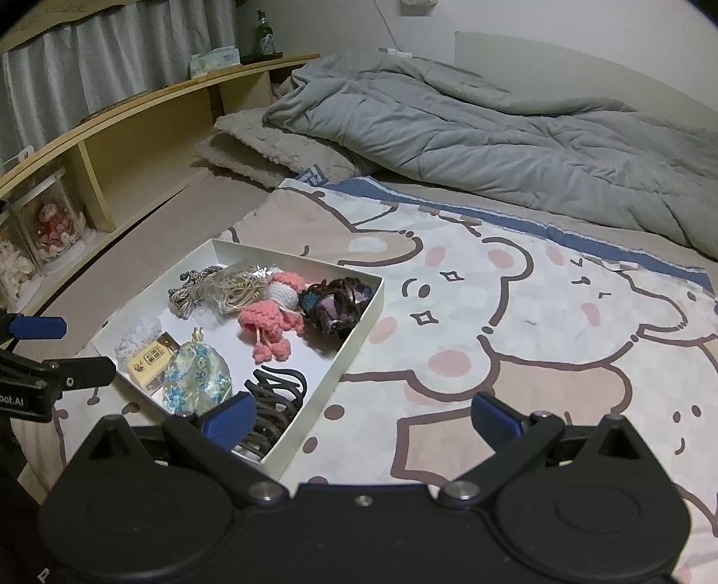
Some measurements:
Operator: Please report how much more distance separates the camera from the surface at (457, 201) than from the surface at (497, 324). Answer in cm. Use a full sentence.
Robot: The additional distance from the camera to the surface at (457, 201), beyond the surface at (497, 324), is 27.7 cm.
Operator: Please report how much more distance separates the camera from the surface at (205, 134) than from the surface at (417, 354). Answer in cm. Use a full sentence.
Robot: The additional distance from the camera to the surface at (205, 134), beyond the surface at (417, 354), is 64.6 cm.
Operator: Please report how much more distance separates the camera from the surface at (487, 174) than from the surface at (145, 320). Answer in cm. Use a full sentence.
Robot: The additional distance from the camera to the surface at (487, 174), beyond the surface at (145, 320), is 27.9 cm.
